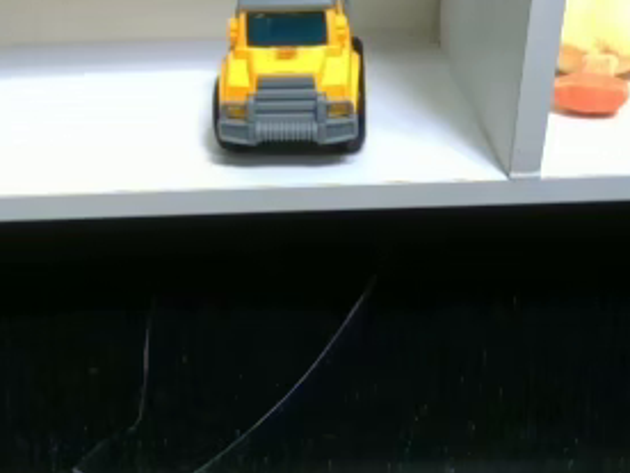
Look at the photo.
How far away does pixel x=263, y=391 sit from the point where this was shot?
0.330 metres
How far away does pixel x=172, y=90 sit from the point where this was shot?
0.383 metres
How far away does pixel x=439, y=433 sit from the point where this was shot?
0.308 metres
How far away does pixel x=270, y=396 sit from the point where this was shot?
0.327 metres
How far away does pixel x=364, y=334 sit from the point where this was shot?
0.363 metres
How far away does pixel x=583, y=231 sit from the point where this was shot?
0.439 metres
